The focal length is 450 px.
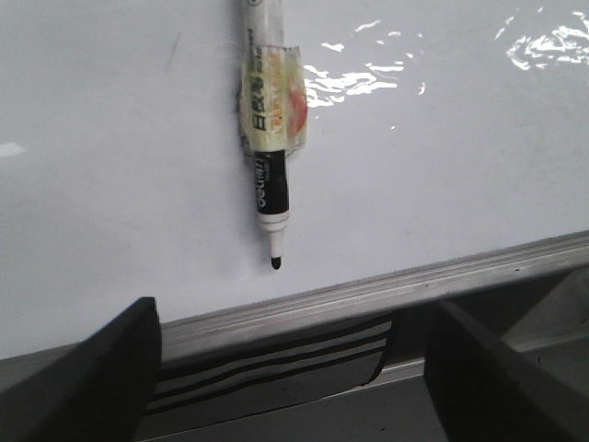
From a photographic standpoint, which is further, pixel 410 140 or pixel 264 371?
pixel 264 371

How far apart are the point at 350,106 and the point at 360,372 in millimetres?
382

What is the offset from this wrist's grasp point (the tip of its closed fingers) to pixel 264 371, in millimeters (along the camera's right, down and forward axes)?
(-27, 117, 289)

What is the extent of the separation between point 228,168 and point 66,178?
0.228ft

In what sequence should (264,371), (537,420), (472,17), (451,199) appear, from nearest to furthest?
(537,420) → (472,17) → (451,199) → (264,371)

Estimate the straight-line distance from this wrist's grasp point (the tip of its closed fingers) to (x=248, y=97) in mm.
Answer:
99

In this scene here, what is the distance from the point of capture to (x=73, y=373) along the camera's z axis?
0.077 m

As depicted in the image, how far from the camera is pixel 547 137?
22.9 centimetres

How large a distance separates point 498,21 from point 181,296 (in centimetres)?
19.6

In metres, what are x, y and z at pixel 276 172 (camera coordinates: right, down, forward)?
(-0.008, -0.012, 0.186)

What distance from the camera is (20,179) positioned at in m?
0.196

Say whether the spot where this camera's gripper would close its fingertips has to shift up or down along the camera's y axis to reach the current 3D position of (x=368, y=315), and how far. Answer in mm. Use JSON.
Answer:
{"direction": "down", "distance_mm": 27}

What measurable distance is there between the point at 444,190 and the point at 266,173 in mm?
97

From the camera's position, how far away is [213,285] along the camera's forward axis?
0.223 m

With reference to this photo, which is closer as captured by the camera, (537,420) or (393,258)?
(537,420)

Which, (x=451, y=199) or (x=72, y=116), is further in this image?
(x=451, y=199)

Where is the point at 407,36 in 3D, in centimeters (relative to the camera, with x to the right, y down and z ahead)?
(5.0, -7.4, 20.4)

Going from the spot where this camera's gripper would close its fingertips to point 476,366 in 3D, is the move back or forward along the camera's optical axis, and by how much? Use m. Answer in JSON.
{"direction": "back", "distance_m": 0.028}

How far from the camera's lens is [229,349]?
23.4 cm

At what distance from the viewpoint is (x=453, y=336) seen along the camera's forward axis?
0.098 m

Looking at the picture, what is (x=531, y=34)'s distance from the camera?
0.699 feet

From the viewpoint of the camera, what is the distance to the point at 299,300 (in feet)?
0.761

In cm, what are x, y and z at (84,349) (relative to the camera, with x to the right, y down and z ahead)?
(-3.9, 2.7, 8.5)

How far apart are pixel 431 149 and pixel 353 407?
2.961 ft

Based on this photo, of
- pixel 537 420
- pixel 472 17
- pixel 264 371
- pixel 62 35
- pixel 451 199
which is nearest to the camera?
pixel 537 420

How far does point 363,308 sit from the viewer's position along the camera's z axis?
23.6 cm
